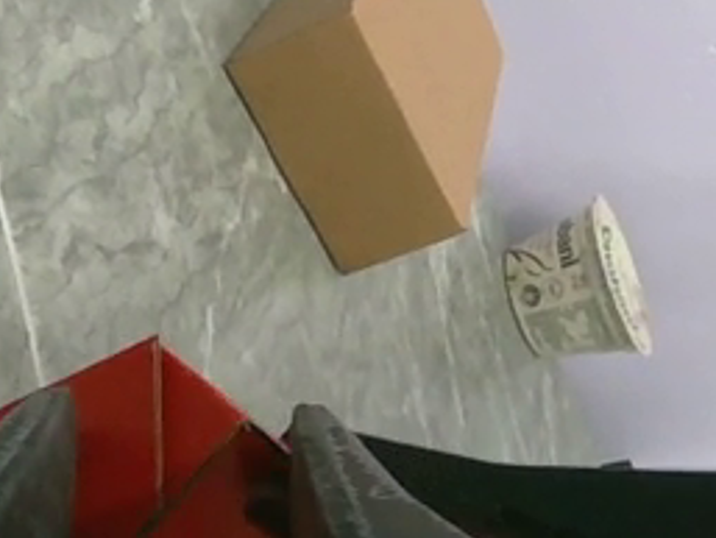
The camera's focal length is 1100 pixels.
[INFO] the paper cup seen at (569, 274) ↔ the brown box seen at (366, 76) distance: 26.3 cm
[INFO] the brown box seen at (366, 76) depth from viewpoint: 36.6 cm
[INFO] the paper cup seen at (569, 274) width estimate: 7.4 cm
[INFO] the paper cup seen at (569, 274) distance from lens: 58.2 cm
